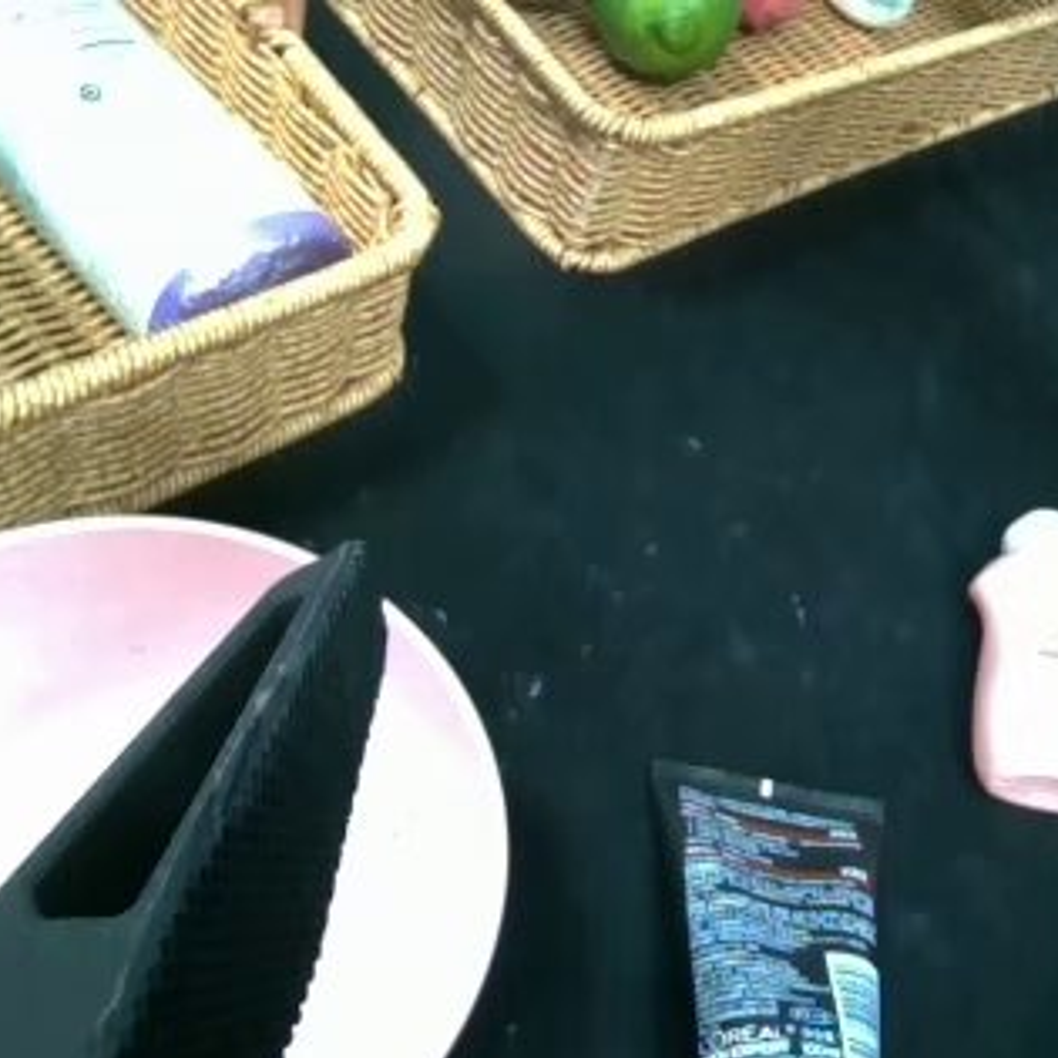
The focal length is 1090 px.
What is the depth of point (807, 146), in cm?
45.7
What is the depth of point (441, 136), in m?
0.422
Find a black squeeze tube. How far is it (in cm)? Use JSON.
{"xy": [770, 844], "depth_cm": 31.6}
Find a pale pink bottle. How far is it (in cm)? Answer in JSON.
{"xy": [1056, 737], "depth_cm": 35.2}
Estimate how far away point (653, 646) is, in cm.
34.7
